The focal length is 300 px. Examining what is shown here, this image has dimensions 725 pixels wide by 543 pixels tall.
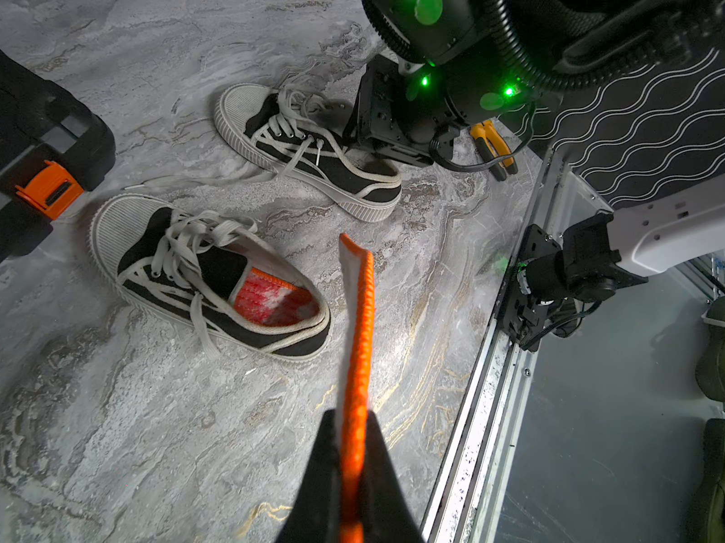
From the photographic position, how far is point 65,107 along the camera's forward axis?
23.6cm

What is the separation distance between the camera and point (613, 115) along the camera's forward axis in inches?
20.90

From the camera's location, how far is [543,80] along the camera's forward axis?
185 mm

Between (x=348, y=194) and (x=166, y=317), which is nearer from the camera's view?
(x=166, y=317)

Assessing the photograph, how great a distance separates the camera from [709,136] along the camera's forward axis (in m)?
0.489

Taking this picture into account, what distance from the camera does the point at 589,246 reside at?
15.06 inches

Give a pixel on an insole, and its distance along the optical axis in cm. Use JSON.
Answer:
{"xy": [273, 301], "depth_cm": 30.5}

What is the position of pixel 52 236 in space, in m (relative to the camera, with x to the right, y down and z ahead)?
(-0.291, -0.031, 0.274)

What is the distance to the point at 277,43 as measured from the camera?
42.9cm

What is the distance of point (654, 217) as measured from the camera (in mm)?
334

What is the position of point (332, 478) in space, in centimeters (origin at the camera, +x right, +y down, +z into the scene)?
(-0.7, 4.3, 6.9)

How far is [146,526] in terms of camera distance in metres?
0.254

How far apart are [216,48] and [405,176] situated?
30.5 centimetres

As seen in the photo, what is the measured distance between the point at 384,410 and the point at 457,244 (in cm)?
24.6

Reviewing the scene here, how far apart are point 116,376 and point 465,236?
45.1 cm

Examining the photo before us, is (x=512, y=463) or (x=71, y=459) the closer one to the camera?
(x=71, y=459)

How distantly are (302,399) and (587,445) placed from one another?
0.416 m

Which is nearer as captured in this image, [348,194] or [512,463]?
[348,194]
